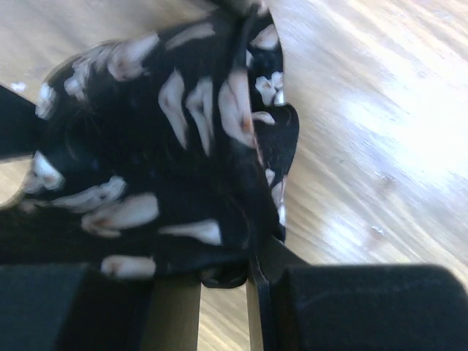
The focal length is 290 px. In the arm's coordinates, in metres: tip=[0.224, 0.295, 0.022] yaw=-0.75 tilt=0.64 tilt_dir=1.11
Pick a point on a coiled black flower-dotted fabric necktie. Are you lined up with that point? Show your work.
Coiled black flower-dotted fabric necktie: pixel (164, 153)
Spot straight below the gripper: (228, 209)
Error right in the image ≈ -0.003 m
Error up in the image ≈ 0.043 m
Image right, in the arm's axes = (cos(yaw), sin(yaw)) = (cos(-0.75), sin(-0.75)) = (0.732, -0.682)
Image up, in the arm's axes = (-sin(yaw), cos(yaw)) = (0.682, 0.732)
Move = error right * image right + error up * image up = -0.003 * (0.732, -0.682) + 0.043 * (0.682, 0.732) = (0.027, 0.034) m
New position = tip + move = (0.224, 0.295) + (0.027, 0.034) = (0.251, 0.329) m
Distance to move = sqrt(0.027^2 + 0.034^2) = 0.043 m
Lined up (within 0.02 m)? 0.043 >= 0.02, so no
